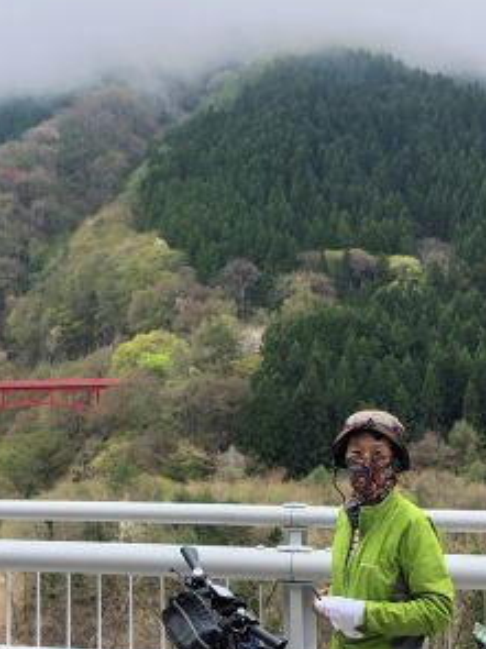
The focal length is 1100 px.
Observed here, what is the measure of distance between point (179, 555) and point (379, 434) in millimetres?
1505

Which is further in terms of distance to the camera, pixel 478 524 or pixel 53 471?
pixel 53 471

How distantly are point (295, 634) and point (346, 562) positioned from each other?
140 cm

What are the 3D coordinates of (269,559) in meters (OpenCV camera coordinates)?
(0.11, 0.98, 4.53)

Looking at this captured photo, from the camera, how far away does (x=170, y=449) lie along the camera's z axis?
71.5 meters

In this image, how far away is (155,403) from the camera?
75.2 m

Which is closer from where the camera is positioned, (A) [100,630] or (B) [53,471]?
(A) [100,630]

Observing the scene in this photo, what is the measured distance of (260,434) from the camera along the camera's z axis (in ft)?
233

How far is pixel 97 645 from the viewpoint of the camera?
525 cm

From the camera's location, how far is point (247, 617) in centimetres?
370

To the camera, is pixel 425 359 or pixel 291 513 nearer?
pixel 291 513

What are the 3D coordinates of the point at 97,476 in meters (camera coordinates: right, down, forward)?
(-9.11, 9.56, 68.00)

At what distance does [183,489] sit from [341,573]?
57.5 m

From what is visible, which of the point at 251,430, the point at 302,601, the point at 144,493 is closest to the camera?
the point at 302,601

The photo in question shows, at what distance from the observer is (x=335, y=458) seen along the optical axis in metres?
3.46

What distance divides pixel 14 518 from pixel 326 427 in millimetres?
63877

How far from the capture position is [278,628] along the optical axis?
5.90 m

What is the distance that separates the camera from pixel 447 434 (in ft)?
244

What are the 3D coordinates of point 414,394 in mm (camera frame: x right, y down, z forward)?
(11587, 4858, 75473)

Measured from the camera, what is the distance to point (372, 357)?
79.1 m

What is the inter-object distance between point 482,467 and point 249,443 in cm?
1556

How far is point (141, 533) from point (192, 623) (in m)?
17.2

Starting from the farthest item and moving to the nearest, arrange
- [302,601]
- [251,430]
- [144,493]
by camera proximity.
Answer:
[251,430] → [144,493] → [302,601]
